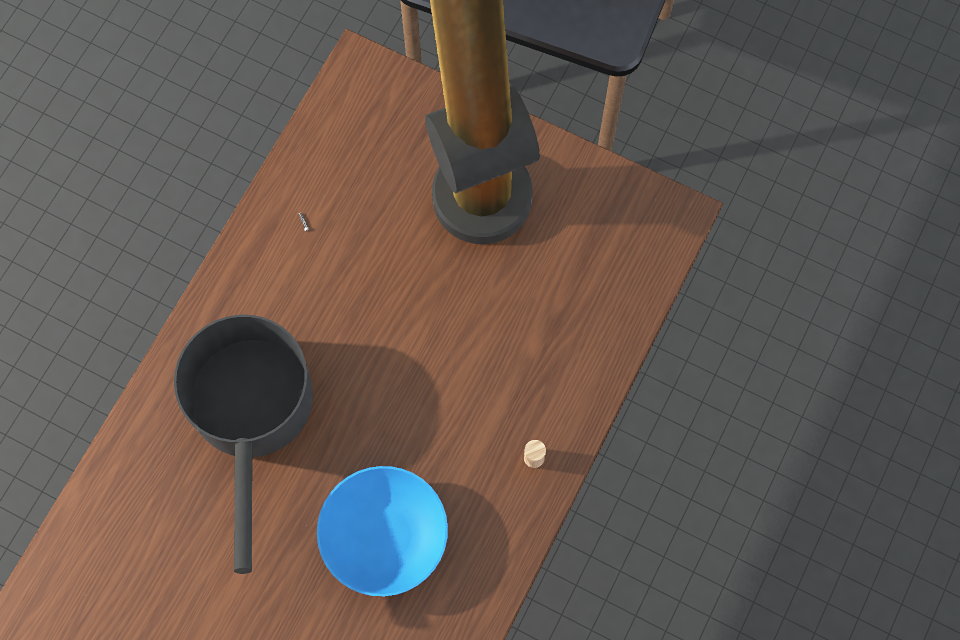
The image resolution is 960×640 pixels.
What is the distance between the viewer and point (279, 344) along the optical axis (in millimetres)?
1988

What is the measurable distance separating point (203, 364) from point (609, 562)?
0.961 m

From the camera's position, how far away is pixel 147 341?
9.068ft

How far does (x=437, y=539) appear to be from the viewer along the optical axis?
1.889 meters

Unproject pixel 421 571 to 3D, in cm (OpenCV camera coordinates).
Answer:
(-7.4, 32.0, 187.6)

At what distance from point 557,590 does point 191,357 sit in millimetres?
960

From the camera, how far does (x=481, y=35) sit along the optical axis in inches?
64.19

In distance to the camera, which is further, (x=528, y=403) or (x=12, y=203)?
(x=12, y=203)

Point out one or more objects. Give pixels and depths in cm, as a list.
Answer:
- bowl [382, 531]: 191.3 cm

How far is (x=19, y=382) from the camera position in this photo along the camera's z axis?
8.987ft

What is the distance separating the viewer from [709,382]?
273.6 centimetres

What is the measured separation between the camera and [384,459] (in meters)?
1.947

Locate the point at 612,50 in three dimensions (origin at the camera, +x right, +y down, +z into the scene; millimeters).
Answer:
(219, -445, 2439)

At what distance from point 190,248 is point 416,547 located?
1117 mm

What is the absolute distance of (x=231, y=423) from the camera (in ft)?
6.427

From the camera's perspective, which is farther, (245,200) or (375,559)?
(245,200)

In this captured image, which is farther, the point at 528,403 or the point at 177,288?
the point at 177,288

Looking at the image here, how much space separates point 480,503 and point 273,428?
292 millimetres
